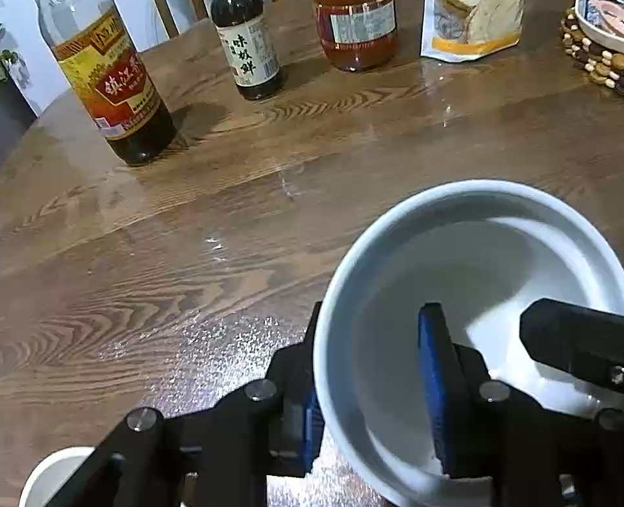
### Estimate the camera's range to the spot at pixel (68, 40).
The spot at pixel (68, 40) sits about 0.222 m away.

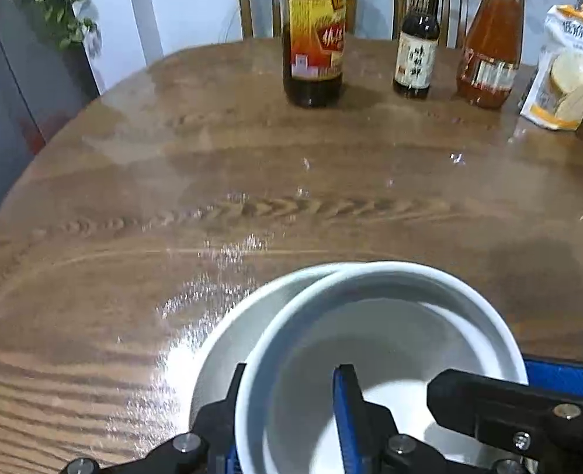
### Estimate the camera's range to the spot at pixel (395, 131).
The spot at pixel (395, 131) sits about 0.343 m away.

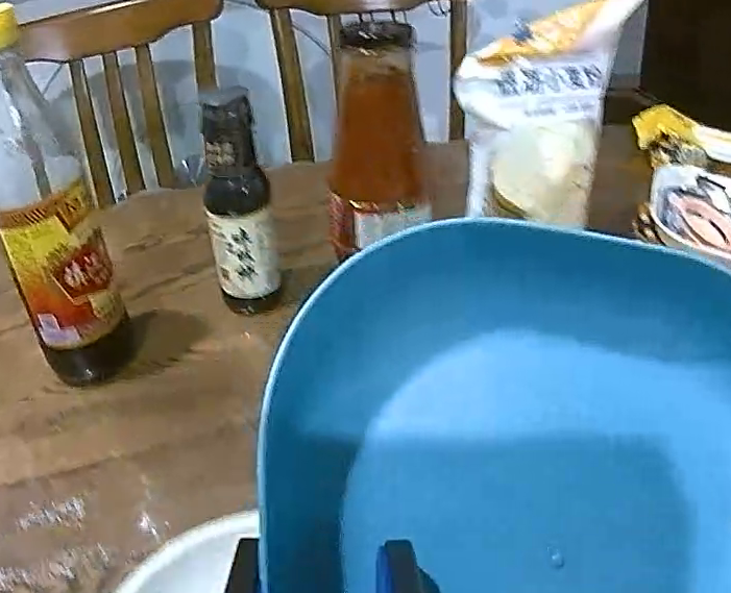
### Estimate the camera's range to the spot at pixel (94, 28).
The spot at pixel (94, 28) sits about 1.028 m away.

